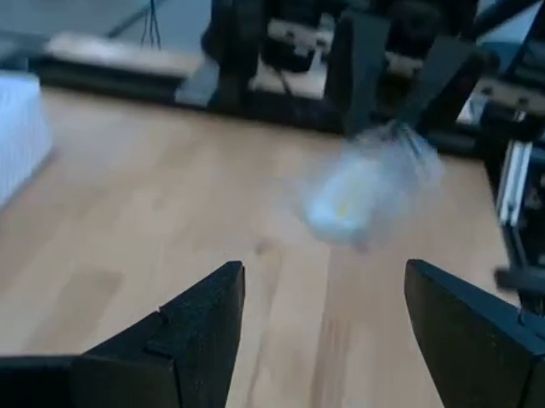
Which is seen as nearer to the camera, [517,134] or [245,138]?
[517,134]

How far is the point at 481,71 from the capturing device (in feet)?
0.642

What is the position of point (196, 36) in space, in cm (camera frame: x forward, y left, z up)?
(271.5, 52.3, 115.5)

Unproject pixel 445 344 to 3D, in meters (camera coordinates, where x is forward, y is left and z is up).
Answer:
(0.082, -0.037, -0.030)

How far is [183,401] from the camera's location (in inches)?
2.49

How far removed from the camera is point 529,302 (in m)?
0.368

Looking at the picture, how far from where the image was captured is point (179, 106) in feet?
1.887

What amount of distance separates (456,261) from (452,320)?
35.9cm

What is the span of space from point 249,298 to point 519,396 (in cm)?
31.1

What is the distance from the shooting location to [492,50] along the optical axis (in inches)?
8.29

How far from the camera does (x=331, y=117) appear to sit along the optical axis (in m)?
0.539

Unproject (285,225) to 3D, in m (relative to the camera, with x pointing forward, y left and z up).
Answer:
(0.427, -0.015, -0.023)

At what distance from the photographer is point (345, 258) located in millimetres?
398

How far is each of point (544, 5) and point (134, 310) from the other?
500mm

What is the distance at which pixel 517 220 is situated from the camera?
1.459 ft

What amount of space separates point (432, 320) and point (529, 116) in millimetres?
191

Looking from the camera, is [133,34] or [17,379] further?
[133,34]

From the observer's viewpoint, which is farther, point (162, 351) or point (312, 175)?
point (312, 175)

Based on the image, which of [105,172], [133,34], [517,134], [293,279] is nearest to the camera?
[517,134]

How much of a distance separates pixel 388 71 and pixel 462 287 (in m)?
0.181

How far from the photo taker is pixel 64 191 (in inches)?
17.69

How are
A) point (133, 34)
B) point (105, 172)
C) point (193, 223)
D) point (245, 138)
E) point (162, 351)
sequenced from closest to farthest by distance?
point (162, 351) → point (193, 223) → point (105, 172) → point (245, 138) → point (133, 34)

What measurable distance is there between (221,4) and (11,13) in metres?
3.276
